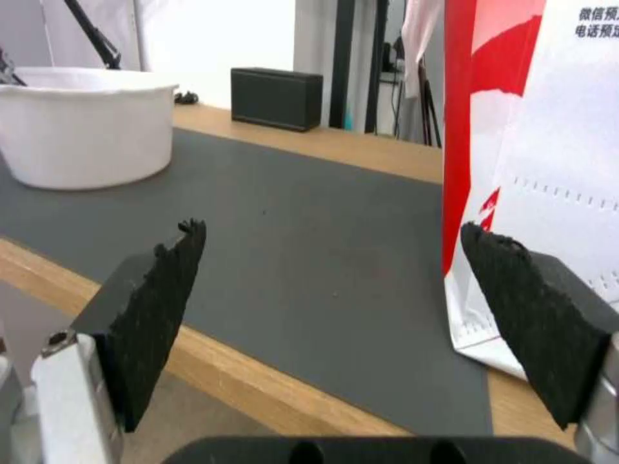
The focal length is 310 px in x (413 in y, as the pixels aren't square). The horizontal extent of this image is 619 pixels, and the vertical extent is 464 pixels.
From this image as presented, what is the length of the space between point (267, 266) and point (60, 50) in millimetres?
1243

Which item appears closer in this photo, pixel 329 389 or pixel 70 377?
pixel 70 377

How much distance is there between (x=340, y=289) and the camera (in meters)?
0.298

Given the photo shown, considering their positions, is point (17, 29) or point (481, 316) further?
point (17, 29)

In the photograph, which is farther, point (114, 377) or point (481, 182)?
point (481, 182)

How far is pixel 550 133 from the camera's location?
180 millimetres

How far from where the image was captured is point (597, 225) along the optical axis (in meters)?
0.176

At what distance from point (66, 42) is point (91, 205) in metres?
0.995

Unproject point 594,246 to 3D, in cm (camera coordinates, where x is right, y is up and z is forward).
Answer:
(16.1, -0.6, 17.9)

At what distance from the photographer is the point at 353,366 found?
23.1 centimetres

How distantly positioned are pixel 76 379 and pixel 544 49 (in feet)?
0.772

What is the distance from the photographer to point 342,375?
0.736 ft

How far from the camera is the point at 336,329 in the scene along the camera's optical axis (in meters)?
0.258

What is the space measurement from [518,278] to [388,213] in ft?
1.092

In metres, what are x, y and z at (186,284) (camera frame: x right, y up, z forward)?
(-0.044, -0.014, 0.111)

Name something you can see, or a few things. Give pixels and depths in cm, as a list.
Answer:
- bag [548, 129]: 18.1 cm

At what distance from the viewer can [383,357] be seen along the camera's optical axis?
23.8 centimetres

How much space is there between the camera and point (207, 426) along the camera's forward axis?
114.6 centimetres
